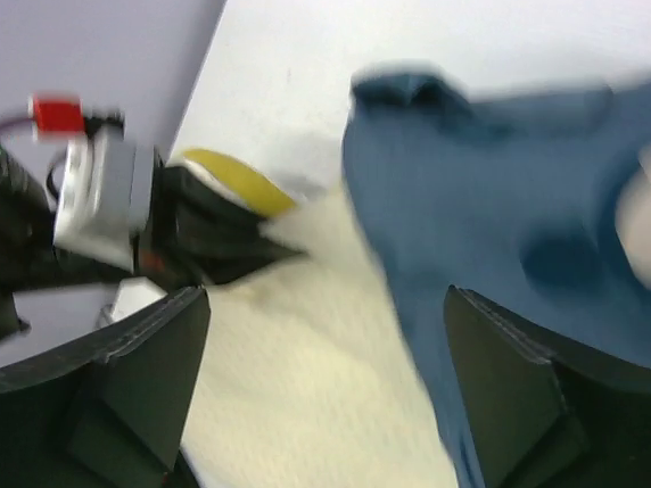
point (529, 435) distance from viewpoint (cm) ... 8.8
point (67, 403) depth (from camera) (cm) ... 7.0
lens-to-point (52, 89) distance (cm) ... 58.1
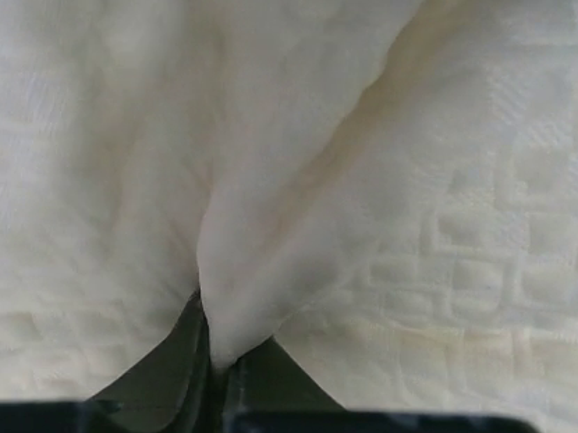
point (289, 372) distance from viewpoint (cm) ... 9.0
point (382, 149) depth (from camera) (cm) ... 13.2
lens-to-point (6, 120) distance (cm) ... 12.8
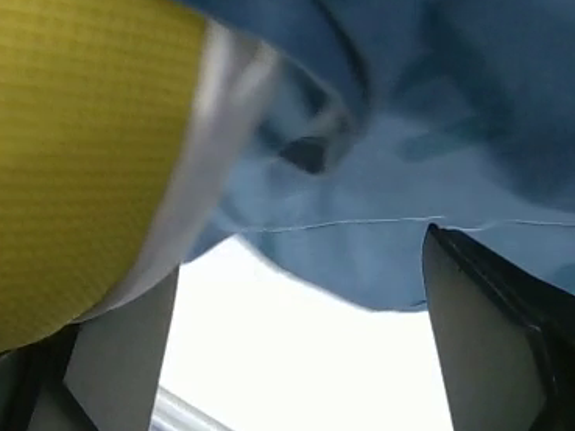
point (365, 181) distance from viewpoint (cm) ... 20.0
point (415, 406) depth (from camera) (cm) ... 28.3
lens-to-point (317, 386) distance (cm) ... 31.4
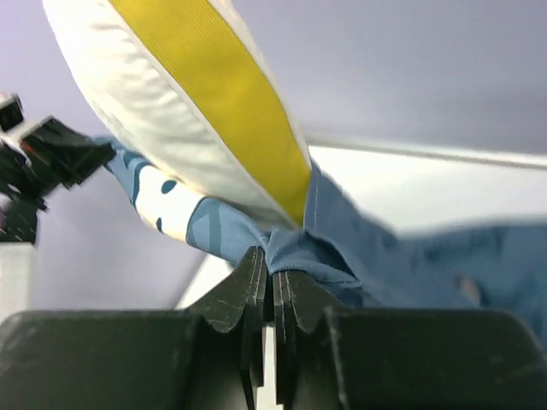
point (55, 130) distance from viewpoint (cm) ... 50.4
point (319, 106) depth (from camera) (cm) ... 83.3
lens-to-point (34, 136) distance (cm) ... 48.5
